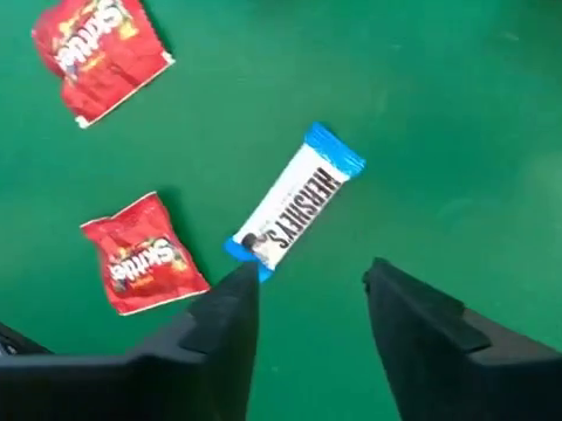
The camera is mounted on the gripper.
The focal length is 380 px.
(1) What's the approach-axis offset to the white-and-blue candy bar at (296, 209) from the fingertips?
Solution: About 0.100 m.
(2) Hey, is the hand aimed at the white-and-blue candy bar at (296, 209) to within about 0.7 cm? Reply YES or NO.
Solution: NO.
